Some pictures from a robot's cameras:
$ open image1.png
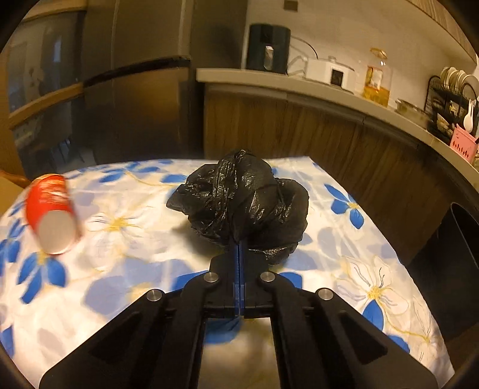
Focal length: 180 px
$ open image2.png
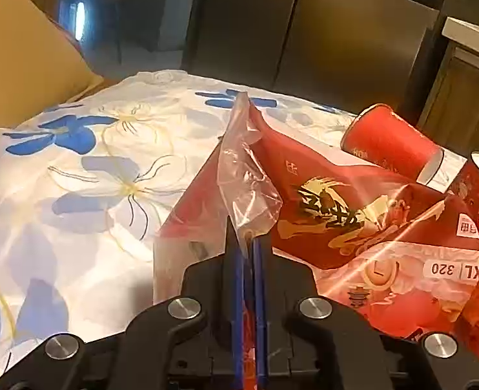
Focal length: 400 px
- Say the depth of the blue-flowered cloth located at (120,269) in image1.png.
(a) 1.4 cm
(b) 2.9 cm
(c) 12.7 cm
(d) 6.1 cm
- (c) 12.7 cm
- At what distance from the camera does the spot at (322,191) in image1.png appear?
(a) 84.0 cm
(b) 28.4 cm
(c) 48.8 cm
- (b) 28.4 cm
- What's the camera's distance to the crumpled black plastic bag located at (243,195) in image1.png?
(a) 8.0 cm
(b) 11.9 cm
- (b) 11.9 cm
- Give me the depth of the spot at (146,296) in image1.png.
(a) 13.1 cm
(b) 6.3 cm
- (b) 6.3 cm
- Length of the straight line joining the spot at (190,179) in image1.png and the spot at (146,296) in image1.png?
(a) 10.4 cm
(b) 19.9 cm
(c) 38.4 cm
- (a) 10.4 cm
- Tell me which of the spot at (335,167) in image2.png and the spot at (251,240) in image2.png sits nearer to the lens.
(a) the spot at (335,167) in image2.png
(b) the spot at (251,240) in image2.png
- (b) the spot at (251,240) in image2.png
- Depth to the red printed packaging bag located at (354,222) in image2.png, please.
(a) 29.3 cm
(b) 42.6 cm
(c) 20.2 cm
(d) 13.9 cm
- (d) 13.9 cm
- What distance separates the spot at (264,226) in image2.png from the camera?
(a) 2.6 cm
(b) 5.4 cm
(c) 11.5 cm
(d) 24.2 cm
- (c) 11.5 cm
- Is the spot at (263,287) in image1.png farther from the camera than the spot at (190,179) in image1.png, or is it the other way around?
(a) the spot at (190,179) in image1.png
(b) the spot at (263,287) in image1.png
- (a) the spot at (190,179) in image1.png
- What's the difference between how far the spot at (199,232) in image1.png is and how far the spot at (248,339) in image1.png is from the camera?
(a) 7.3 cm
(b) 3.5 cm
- (b) 3.5 cm
